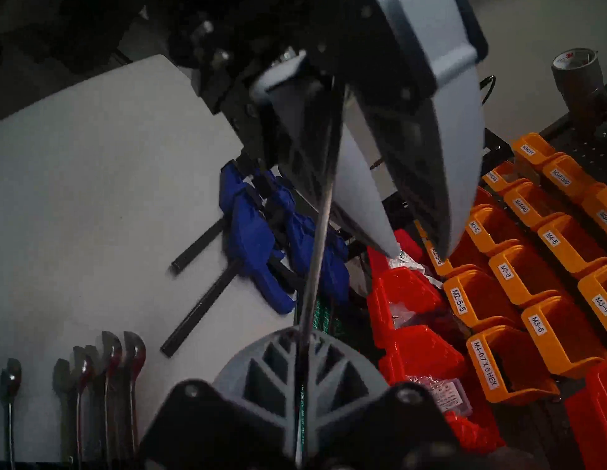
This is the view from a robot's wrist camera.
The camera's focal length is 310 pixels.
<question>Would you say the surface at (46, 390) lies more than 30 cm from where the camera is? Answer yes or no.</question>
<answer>no</answer>
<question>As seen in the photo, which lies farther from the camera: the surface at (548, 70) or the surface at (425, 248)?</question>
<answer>surface at (548, 70)</answer>
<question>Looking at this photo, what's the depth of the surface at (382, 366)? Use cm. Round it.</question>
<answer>34</answer>
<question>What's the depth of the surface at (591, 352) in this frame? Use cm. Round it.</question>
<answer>30</answer>
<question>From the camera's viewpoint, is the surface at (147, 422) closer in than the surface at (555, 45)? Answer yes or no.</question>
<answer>yes</answer>
